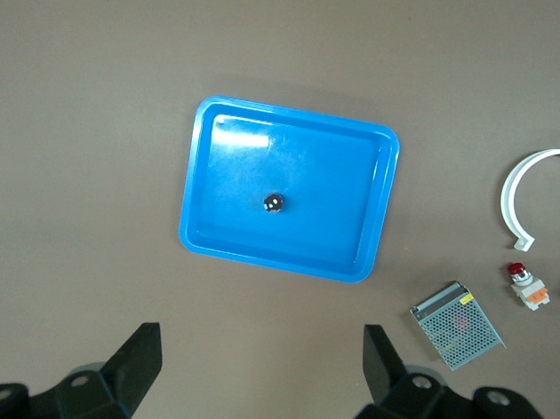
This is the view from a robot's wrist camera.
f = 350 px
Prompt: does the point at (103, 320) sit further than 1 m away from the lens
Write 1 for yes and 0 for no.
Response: 0

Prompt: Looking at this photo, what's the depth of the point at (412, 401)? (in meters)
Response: Estimated at 0.094 m.

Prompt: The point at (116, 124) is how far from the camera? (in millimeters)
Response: The camera is 599 mm from the point at (116, 124).

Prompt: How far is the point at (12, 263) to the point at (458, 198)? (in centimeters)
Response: Close to 81.4 cm.

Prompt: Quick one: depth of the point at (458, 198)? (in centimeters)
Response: The camera is 58.5 cm from the point at (458, 198).

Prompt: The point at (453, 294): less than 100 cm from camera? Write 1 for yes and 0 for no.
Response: 1

